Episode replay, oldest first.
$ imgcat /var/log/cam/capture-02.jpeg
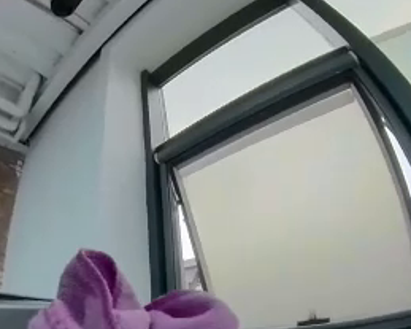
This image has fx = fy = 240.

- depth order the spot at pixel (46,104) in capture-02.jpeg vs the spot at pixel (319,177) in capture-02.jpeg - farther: the spot at pixel (46,104) in capture-02.jpeg
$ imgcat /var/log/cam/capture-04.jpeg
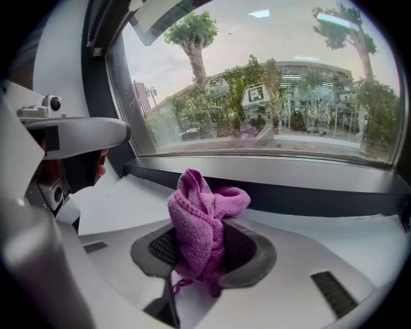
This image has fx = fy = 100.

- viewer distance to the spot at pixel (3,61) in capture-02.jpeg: 1357mm
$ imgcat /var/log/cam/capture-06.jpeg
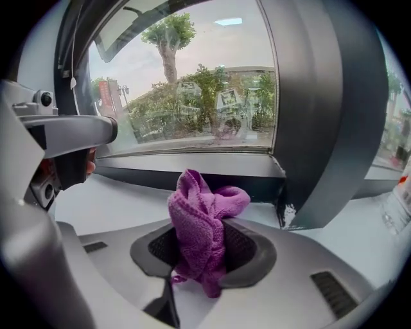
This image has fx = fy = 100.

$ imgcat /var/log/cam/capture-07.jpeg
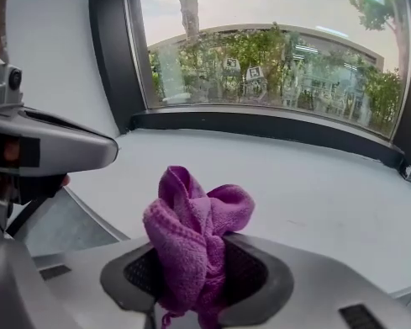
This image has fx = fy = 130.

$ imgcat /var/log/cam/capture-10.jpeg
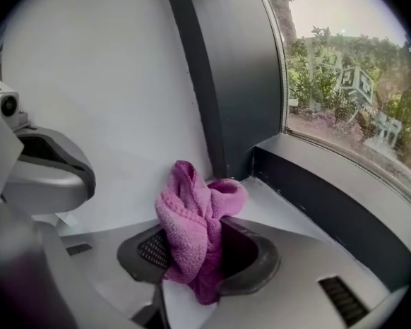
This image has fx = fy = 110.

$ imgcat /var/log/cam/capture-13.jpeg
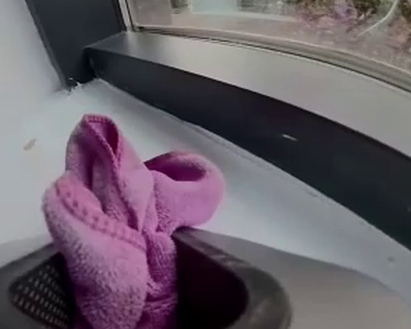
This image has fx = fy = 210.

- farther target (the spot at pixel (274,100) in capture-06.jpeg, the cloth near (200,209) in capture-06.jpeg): the spot at pixel (274,100) in capture-06.jpeg
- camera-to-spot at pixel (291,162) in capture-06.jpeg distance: 96mm
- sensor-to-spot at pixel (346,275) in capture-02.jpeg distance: 690mm
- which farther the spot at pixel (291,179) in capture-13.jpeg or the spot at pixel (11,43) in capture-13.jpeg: the spot at pixel (11,43) in capture-13.jpeg
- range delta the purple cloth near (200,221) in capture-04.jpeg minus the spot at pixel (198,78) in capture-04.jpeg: -83mm
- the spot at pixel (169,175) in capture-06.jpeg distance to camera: 149mm
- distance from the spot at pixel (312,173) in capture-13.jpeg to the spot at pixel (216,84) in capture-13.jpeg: 79mm
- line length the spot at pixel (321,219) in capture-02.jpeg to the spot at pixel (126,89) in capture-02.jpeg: 1030mm
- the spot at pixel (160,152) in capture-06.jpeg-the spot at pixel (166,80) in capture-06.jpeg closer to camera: the spot at pixel (166,80) in capture-06.jpeg
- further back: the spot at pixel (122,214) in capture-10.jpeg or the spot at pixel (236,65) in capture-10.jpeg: the spot at pixel (122,214) in capture-10.jpeg
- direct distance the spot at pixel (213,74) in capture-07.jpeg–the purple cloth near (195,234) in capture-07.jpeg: 402mm
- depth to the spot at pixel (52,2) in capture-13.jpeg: 151mm
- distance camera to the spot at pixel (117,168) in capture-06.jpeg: 199mm
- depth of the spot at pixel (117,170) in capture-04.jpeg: 340mm
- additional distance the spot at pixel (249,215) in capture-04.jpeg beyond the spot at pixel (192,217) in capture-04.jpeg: 47mm
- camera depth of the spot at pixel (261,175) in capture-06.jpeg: 108mm
